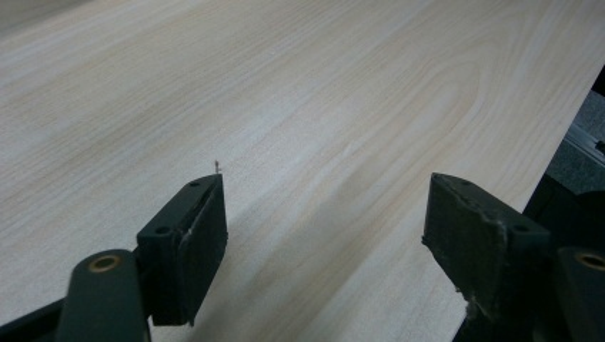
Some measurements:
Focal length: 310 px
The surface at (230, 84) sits 145 mm from the camera.
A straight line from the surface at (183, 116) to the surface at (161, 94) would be 15 mm long.
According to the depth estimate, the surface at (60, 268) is 102 mm from the camera.
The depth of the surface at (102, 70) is 136 mm.
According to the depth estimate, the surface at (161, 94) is 136 mm from the camera.
